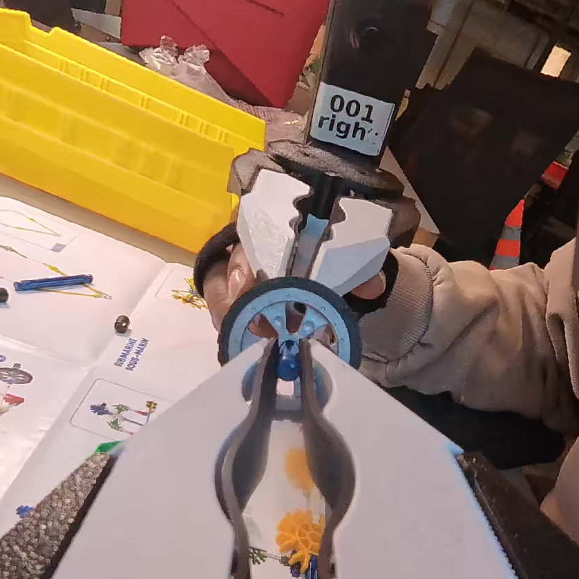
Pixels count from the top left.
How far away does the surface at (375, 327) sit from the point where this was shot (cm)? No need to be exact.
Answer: I'd say 38 cm.
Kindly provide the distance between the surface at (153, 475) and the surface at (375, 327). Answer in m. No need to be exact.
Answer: Around 0.31 m.
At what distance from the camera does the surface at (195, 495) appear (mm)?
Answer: 83 mm.
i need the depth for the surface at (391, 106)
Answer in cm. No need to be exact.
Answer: 31 cm.
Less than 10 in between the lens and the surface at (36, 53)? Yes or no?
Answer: No.
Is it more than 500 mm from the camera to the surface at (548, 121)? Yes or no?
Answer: Yes.
